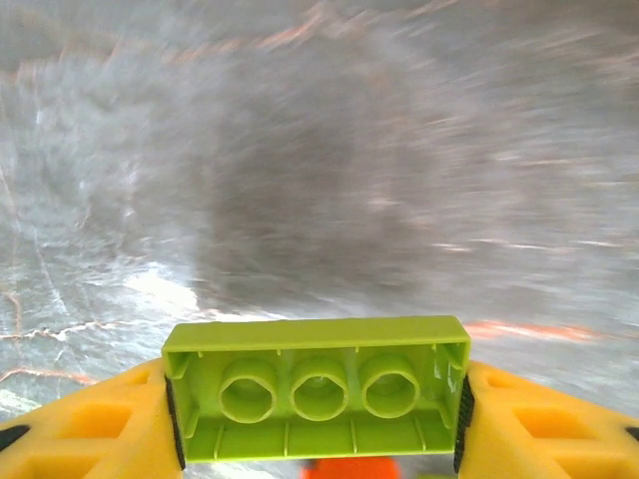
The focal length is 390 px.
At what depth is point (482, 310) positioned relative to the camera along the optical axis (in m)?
0.129

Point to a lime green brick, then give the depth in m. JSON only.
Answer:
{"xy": [318, 397], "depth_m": 0.089}

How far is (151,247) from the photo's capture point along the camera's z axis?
0.382 feet

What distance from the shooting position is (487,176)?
0.383ft

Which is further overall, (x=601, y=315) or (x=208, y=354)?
(x=601, y=315)

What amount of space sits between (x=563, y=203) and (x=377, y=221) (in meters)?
0.059

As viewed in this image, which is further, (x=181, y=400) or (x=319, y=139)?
(x=319, y=139)

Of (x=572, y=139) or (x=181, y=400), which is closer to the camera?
(x=181, y=400)

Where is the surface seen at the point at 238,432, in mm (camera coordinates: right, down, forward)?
(-20, 46, 92)

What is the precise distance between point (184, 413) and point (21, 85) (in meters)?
0.096

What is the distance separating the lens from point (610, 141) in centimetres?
11.6

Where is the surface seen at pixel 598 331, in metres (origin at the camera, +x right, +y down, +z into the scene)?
(0.095, 0.033, 0.133)

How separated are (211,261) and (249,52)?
61 millimetres

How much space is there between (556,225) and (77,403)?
0.133 metres

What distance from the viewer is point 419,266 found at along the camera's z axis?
123mm

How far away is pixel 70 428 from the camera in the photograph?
0.065 m

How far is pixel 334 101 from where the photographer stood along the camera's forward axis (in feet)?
0.356

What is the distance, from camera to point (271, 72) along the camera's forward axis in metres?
0.106
